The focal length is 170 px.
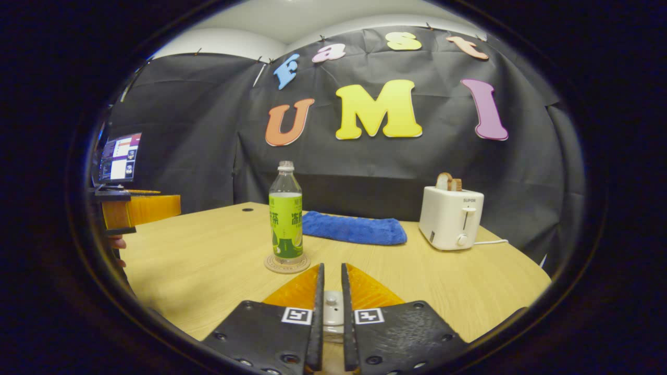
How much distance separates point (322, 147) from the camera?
27.85 inches

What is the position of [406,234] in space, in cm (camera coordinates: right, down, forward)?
(21.3, 14.5, 45.2)

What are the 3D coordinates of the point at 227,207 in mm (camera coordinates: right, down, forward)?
(-562, 87, 726)

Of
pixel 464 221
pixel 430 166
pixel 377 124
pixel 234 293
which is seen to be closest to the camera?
pixel 234 293

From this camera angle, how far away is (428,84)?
18.35 inches

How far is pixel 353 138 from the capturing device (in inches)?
25.46

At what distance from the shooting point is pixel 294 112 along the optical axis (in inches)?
30.99

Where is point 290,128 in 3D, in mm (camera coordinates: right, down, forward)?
(-238, -377, 793)

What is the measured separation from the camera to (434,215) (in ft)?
1.233

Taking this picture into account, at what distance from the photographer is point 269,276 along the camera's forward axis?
0.758ft

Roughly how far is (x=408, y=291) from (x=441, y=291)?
0.190ft

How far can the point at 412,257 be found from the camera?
0.310m

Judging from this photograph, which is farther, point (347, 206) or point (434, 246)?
point (347, 206)

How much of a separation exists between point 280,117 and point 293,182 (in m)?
0.774

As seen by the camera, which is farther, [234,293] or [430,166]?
[430,166]

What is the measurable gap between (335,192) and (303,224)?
238mm

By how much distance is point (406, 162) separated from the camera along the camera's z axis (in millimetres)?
552

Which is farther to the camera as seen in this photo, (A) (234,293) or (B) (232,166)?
(B) (232,166)

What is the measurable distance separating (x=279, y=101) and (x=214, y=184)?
71.8 cm

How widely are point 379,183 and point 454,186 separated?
0.927 ft

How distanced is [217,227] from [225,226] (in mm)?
31

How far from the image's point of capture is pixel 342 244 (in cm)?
39.3

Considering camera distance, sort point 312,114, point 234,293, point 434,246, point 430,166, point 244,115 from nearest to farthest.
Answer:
point 234,293 < point 434,246 < point 430,166 < point 312,114 < point 244,115
